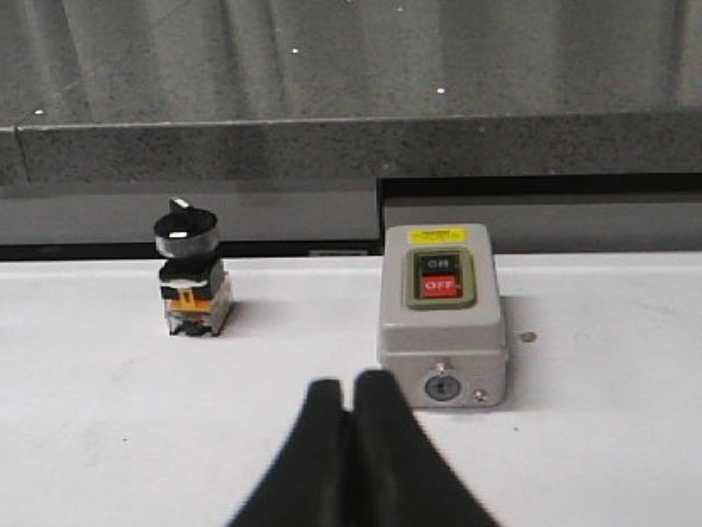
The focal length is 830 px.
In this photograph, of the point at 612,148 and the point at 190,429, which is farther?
the point at 612,148

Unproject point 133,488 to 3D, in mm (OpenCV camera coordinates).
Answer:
(-95, 98, 372)

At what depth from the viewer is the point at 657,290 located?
1.572 feet

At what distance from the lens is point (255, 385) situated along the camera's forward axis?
0.428m

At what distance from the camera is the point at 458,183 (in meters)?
0.514

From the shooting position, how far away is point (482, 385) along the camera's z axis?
1.280 feet

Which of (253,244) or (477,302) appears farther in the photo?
(253,244)

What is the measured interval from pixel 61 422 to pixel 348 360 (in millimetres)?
145

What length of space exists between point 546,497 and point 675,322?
15.1 centimetres

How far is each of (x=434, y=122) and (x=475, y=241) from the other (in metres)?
0.084

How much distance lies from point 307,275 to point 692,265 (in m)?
0.231

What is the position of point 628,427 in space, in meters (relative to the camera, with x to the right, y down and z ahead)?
(0.124, 0.073, 0.383)

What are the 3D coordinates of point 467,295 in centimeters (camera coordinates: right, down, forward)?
(5.4, 1.5, 39.1)

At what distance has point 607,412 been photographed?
39.3 centimetres

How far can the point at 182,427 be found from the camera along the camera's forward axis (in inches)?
15.93

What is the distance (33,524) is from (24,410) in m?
0.081

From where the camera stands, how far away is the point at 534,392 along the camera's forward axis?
0.409 meters

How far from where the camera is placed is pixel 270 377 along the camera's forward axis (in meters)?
0.435

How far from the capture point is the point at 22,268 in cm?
55.4

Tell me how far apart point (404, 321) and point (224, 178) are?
0.601 ft

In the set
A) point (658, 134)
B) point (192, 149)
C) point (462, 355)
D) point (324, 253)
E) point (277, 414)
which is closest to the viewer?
point (462, 355)

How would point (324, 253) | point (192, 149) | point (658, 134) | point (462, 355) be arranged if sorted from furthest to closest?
point (324, 253), point (192, 149), point (658, 134), point (462, 355)

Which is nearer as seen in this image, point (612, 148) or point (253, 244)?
point (612, 148)
